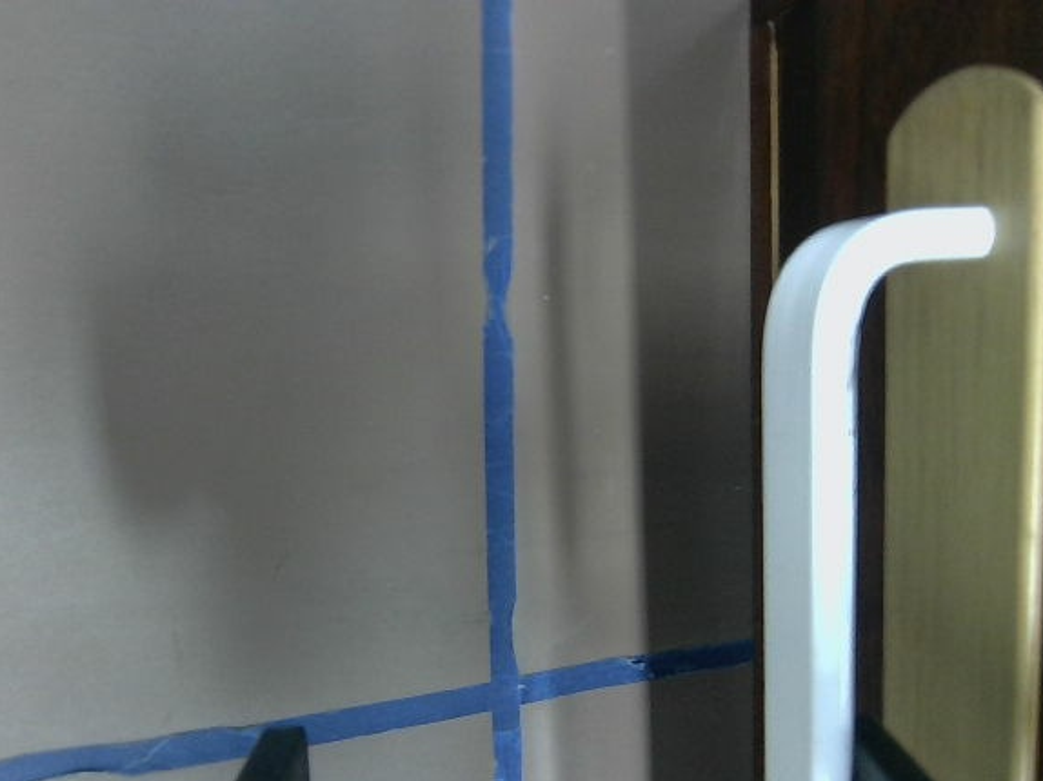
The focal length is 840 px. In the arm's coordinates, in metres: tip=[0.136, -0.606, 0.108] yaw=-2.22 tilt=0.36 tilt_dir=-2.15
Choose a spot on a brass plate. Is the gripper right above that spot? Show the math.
Brass plate: pixel (980, 453)
Spot straight below the gripper: (407, 591)
Gap right in the picture: about 0.077 m
Gap up in the picture: about 0.052 m
Picture right, in the arm's axes = (cos(yaw), sin(yaw)) = (cos(-2.22), sin(-2.22)) = (-0.605, -0.797)
Picture up, in the arm's axes = (-sin(yaw), cos(yaw)) = (0.797, -0.605)
Move = gap right * picture right + gap up * picture up = 0.077 * (-0.605, -0.797) + 0.052 * (0.797, -0.605) = (-0.005, -0.093) m
Target = tip + move = (0.136, -0.606) + (-0.005, -0.093) = (0.131, -0.699) m
Length of the move = sqrt((-0.005)^2 + (-0.093)^2) = 0.093 m
Lined up (within 0.02 m)? 0.093 >= 0.02, so no
